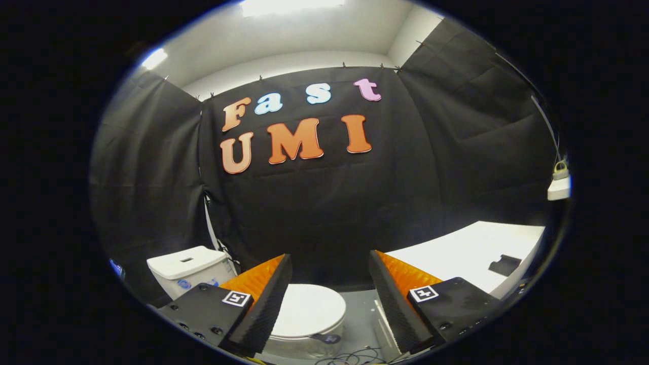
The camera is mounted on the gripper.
distance from camera to the spot at <330, 179>: 113 cm.
depth reading for the spot at <280, 72>: 123 cm.
the spot at <374, 128> z distance from camera: 112 cm.
